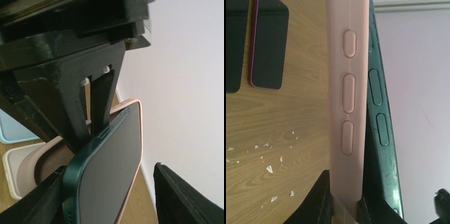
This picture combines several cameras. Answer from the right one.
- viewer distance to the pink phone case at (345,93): 6 cm
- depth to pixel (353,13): 5 cm
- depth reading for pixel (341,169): 6 cm
